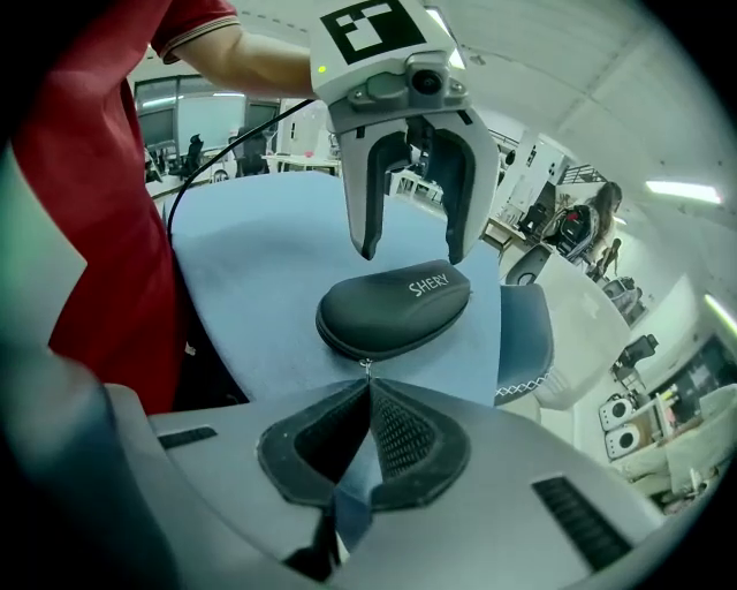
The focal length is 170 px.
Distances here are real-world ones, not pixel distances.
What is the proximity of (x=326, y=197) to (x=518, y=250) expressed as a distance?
4766 mm

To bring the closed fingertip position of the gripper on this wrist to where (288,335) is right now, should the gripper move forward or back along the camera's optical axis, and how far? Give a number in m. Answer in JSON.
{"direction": "forward", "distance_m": 0.023}

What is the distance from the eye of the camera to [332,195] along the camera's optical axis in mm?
438

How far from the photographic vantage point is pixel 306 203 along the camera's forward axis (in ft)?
1.147

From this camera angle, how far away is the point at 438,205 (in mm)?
3564

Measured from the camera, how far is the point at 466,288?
0.157m

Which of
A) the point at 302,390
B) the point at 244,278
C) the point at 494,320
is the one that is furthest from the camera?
the point at 494,320

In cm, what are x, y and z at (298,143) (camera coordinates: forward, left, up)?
(360.6, 193.6, 400.9)

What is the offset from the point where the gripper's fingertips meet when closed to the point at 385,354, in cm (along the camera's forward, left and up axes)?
(1.8, -1.8, 0.7)

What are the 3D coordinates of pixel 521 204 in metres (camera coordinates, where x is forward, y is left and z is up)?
(3.344, -3.862, 2.270)

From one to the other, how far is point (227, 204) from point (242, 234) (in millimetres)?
163

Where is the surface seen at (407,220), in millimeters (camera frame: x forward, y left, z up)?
(417, -92, 183)

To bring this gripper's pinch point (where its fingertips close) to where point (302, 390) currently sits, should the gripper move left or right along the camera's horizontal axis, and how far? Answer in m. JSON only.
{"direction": "left", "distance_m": 0.039}

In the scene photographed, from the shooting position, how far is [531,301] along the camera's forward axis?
0.806 ft

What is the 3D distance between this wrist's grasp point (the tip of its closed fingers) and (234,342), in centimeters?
10.0

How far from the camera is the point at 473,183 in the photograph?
9.2 centimetres

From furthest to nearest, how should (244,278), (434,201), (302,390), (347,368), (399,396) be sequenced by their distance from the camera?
(434,201), (244,278), (347,368), (302,390), (399,396)

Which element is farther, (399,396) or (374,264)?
(374,264)

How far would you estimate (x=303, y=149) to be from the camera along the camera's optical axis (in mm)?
3740

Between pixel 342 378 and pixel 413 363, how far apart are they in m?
0.061

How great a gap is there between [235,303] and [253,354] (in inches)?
2.26

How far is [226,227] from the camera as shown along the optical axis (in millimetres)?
218

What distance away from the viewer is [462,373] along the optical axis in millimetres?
138

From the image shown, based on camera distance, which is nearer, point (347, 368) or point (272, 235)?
point (347, 368)

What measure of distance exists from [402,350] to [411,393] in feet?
0.152

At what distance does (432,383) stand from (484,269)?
0.286 m

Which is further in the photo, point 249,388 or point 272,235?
point 272,235
